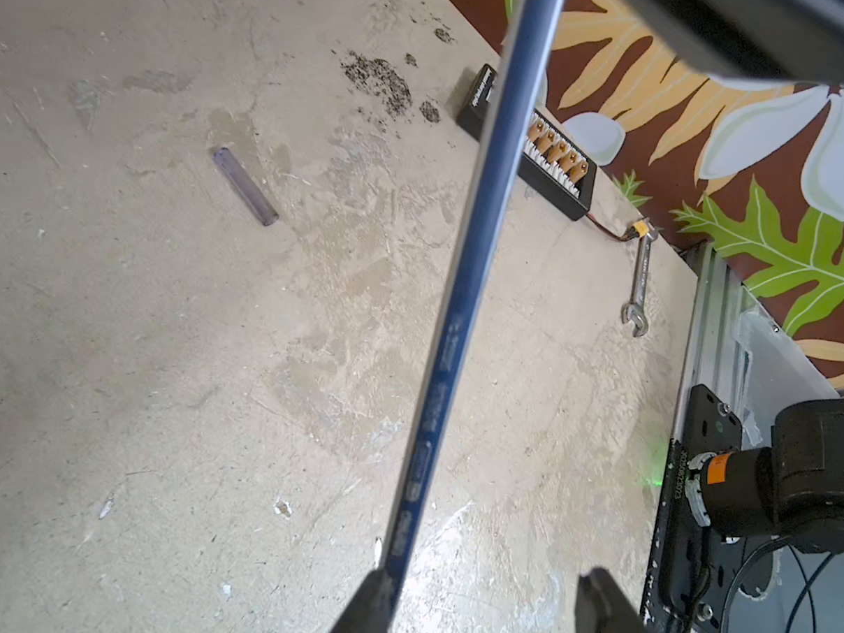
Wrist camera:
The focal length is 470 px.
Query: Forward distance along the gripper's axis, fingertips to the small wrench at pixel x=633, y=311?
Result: 349 millimetres.
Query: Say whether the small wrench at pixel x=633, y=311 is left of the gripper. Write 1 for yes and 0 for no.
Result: 0
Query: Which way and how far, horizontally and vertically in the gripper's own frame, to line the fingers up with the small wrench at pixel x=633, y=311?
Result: 140 millimetres right / 100 millimetres down.
